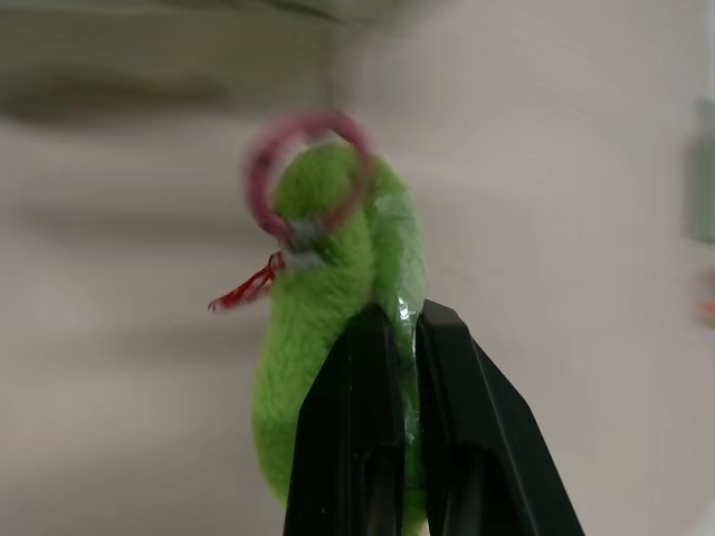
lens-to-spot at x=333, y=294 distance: 87 mm
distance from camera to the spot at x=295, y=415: 85 mm
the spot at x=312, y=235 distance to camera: 88 mm
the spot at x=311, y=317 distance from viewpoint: 87 mm
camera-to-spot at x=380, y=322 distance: 80 mm
